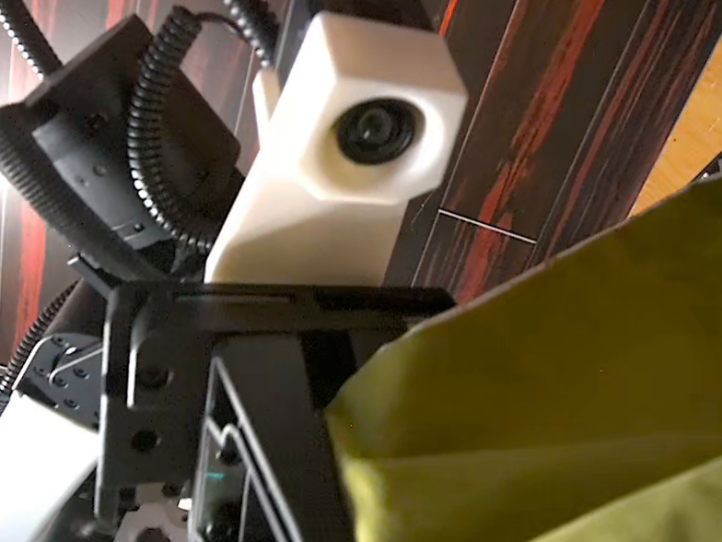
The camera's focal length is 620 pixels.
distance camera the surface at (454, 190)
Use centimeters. 64.7 cm
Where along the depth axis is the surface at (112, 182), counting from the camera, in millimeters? 202 mm
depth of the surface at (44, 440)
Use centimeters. 28.1 cm
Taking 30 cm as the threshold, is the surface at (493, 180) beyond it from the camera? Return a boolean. true
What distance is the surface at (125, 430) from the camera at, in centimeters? 16.4 cm
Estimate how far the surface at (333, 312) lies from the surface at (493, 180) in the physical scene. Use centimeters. 51.5 cm
